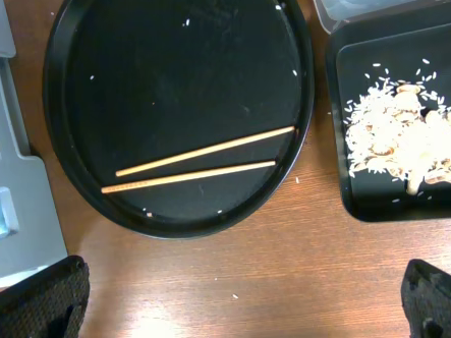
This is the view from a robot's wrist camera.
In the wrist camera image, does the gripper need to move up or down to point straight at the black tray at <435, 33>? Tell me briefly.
Up from the camera's view.
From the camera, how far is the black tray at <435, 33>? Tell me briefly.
Somewhere near 0.317 meters.
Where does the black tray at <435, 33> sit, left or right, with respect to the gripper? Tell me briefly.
Right, no doubt.
